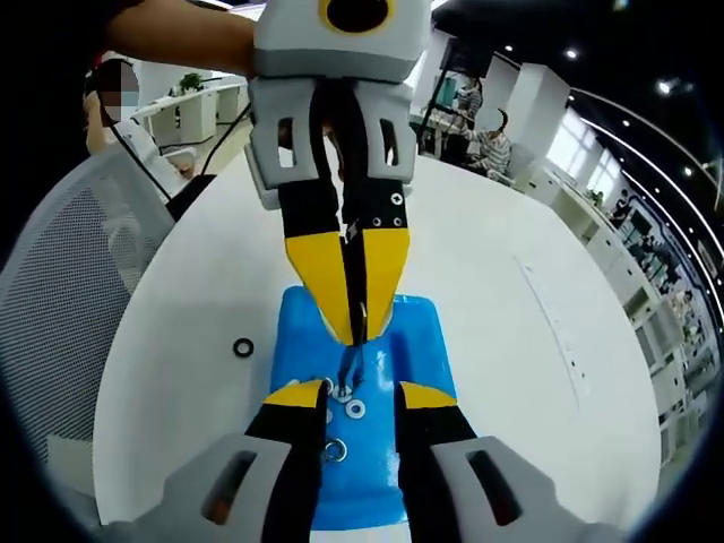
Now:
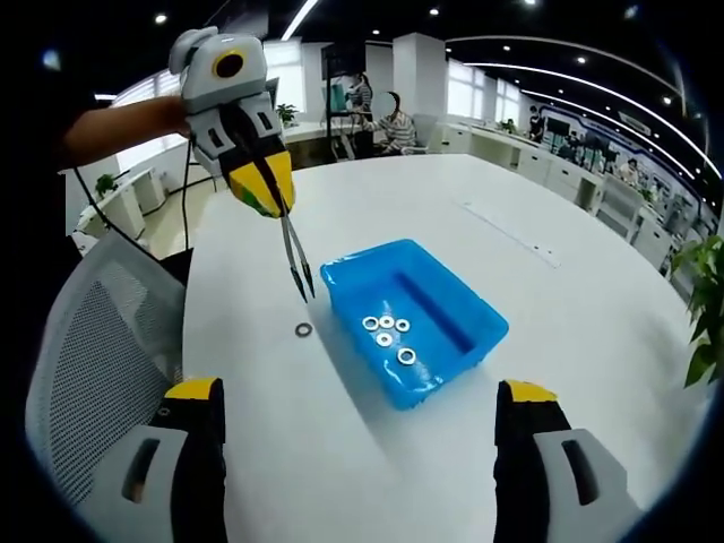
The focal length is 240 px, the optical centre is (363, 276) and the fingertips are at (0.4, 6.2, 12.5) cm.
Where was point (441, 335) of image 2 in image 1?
[390, 450]
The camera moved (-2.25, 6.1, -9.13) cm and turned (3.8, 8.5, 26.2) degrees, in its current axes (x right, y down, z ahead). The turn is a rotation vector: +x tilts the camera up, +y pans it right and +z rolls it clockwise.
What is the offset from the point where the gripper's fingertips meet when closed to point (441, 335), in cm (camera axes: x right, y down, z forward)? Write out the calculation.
Same point in image 1: (390, 450)
Lens distortion: too large to triangulate
Estimated depth ≈ 24.3 cm
Right of the camera ≈ 8.4 cm
Down from the camera ≈ 6.3 cm
From the fingertips = (right, down, depth) - fingertips = (8.4, 6.3, 24.3) - (0.4, 6.2, 12.5) = (8.0, 0.1, 11.8) cm
Is that point where the fingertips would close? no
